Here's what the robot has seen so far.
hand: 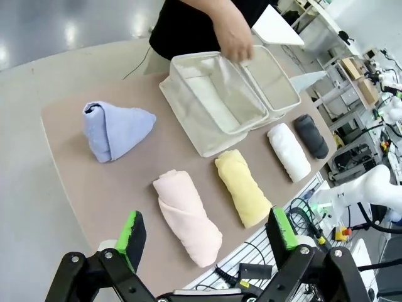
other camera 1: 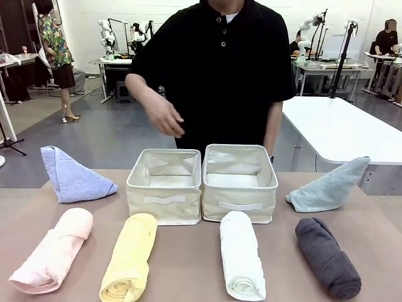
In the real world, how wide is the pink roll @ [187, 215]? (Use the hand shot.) Side to side, the width of the pink roll @ [187, 215] is about 9.3 cm.
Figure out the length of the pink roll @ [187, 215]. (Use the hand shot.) Based on the photo, the length of the pink roll @ [187, 215] is estimated at 25.3 cm.
